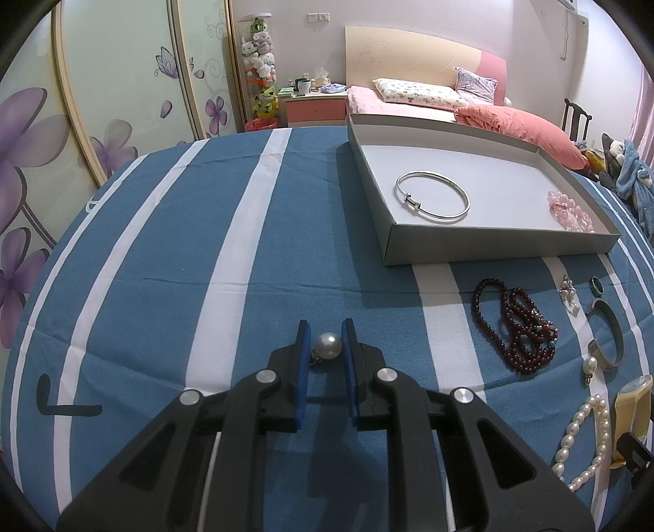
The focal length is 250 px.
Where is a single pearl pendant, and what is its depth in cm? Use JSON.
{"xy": [328, 346], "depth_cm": 11.4}
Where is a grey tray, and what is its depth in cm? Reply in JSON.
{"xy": [491, 247], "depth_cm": 14.1}
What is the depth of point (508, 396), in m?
0.096
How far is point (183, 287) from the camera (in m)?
0.147
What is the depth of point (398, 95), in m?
1.310
